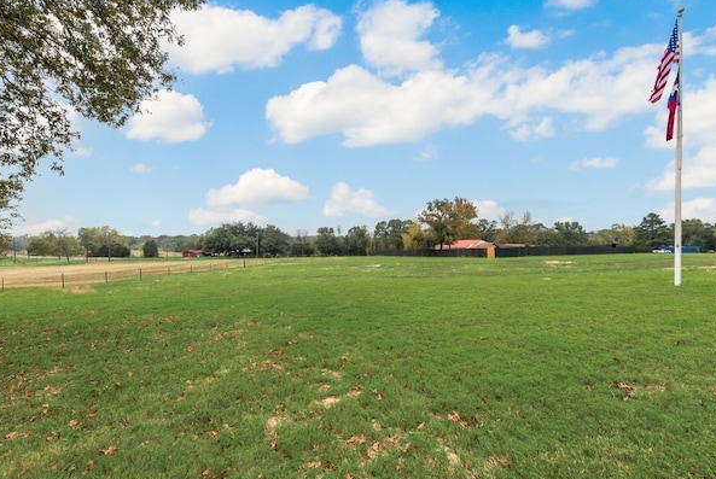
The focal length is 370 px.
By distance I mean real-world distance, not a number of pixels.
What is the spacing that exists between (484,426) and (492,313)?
252 inches

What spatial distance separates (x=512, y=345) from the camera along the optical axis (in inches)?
296

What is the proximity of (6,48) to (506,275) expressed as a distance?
22.8m

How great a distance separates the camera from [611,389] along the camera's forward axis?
5.48 m

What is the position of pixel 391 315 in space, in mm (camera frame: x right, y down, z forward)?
(998, 2259, 10818)

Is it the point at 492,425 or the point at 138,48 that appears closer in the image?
the point at 492,425

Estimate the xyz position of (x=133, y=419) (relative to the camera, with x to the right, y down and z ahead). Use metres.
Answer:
(-3.05, 2.45, 4.91)

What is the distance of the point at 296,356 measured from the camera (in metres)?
7.39

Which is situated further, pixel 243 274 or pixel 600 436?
pixel 243 274

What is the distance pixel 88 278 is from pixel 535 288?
3697 centimetres

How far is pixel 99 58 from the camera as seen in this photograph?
7.47 meters

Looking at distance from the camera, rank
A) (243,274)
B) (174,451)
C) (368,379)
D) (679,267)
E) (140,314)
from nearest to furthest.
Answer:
(174,451) < (368,379) < (140,314) < (679,267) < (243,274)

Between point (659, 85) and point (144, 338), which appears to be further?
point (659, 85)

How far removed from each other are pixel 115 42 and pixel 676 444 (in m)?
11.4

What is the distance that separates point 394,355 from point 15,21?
9.29 m

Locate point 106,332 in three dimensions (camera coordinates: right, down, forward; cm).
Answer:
(-656, 243, 946)

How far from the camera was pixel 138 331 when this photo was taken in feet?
31.4

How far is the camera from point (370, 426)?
15.3 ft

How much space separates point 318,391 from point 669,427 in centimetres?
459

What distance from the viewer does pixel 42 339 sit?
8.84m

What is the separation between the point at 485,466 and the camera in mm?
3825

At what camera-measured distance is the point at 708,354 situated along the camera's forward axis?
259 inches

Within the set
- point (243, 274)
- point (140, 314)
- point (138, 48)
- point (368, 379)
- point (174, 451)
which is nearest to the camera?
point (174, 451)
